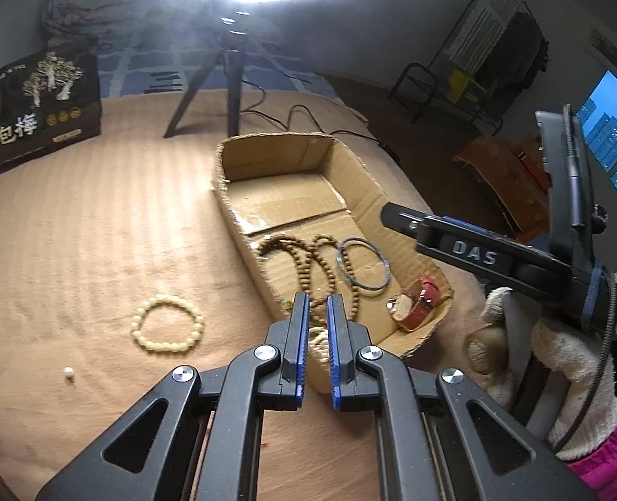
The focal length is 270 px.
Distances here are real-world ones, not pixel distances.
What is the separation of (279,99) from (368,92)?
4.857 ft

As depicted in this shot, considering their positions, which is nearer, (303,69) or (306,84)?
(306,84)

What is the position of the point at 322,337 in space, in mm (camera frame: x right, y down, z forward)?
(12, 79, 231)

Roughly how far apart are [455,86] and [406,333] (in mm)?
2108

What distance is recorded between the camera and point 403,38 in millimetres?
1348

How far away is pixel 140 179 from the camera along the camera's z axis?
0.262 m

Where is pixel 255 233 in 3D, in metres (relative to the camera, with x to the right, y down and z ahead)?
(-0.056, -0.017, 0.273)

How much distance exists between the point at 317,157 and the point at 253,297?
0.687 feet

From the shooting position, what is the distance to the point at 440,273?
260 mm

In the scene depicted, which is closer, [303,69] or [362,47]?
[303,69]

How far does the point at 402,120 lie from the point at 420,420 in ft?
5.891

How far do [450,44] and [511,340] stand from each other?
6.275 feet

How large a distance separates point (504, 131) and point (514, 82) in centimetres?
65.0

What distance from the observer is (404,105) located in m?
1.679

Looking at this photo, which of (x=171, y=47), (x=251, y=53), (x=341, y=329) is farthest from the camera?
(x=251, y=53)

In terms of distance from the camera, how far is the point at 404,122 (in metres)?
1.494

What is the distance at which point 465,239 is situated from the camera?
0.110 m

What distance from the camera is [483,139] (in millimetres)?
1250

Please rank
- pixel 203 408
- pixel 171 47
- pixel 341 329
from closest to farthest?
pixel 203 408 < pixel 341 329 < pixel 171 47

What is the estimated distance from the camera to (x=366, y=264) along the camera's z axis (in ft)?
0.997

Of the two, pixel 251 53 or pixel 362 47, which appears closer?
pixel 251 53

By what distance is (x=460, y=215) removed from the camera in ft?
3.657

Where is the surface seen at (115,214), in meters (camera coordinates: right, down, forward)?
(-0.210, -0.035, 0.229)
